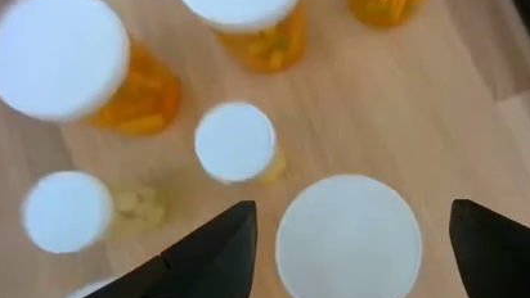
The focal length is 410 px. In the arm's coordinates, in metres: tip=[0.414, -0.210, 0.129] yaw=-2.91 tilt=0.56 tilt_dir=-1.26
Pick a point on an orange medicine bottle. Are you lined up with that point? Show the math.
Orange medicine bottle: at (347, 248)
Going straight down, the gripper lands at: (364, 225)
Offset right in the picture ~ -0.006 m
Offset up in the picture ~ -0.007 m
Picture right, in the arm's axes = (cos(yaw), sin(yaw)) = (cos(-2.91), sin(-2.91)) = (-0.973, -0.230)
Picture up, in the arm's axes = (-sin(yaw), cos(yaw)) = (0.230, -0.973)
Move = offset right * picture right + offset up * picture up = -0.006 * (-0.973, -0.230) + (-0.007) * (0.230, -0.973) = (0.004, 0.008) m
New position = tip + move = (0.414, -0.210) + (0.004, 0.008) = (0.418, -0.202) m
Length of the move = sqrt(0.004**2 + 0.008**2) = 0.009 m
Lined up (within 0.02 m)? 0.009 < 0.02, so yes
